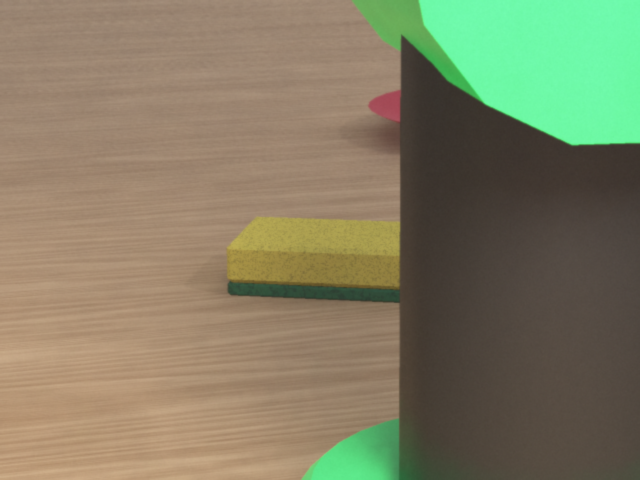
<question>Which one is farther, camera-wise: point (308, 90) or the sponge at (316, 259)?</question>
<answer>Point (308, 90)</answer>
<question>Less than 0.9 metres between the lens and point (582, 304)?</question>
<answer>Yes</answer>
<question>Tell me whether point (428, 479) is closer to the camera than point (393, 111).</question>
<answer>Yes</answer>
<question>For this photo, is point (503, 340) or point (351, 217) closer to the camera?</question>
<answer>Point (503, 340)</answer>
<question>Report the depth value at point (549, 216).</question>
<answer>0.394 metres</answer>
